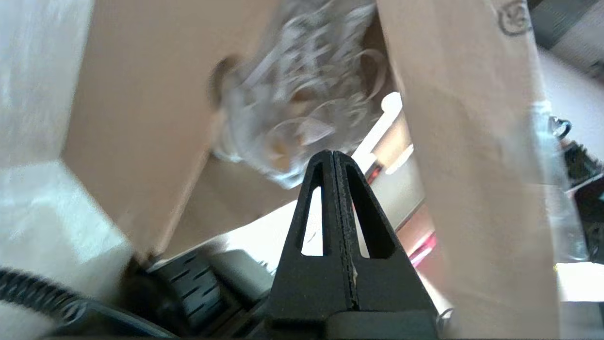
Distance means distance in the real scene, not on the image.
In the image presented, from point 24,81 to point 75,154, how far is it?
5.5cm

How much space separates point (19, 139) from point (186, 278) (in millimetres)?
256

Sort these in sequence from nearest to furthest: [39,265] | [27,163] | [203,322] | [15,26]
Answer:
[15,26] → [27,163] → [39,265] → [203,322]

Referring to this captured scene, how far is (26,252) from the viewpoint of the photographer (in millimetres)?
283

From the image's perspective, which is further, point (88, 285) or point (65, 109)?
point (88, 285)

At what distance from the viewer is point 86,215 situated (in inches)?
12.21

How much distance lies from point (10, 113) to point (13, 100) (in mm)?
10

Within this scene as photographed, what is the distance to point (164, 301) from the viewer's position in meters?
0.392

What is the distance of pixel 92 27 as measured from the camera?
0.639ft

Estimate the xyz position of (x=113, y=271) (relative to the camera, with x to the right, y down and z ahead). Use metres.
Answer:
(-0.245, 0.132, 0.408)

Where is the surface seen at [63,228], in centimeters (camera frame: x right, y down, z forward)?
(-22.6, 5.5, 29.8)

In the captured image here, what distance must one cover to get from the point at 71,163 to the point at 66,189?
0.172ft

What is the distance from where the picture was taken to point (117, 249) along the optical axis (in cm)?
39.0

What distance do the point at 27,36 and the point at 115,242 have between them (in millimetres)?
265

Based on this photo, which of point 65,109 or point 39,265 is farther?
point 39,265

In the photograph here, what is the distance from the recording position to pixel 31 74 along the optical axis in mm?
195

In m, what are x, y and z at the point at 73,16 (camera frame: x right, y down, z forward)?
(-0.135, -0.091, 0.188)

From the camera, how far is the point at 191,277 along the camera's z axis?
41.4 cm

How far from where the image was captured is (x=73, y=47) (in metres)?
0.200

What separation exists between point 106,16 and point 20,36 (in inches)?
1.87

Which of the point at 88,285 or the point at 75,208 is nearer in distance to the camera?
the point at 75,208

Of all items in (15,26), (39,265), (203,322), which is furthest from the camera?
(203,322)

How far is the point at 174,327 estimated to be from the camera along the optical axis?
39.5cm
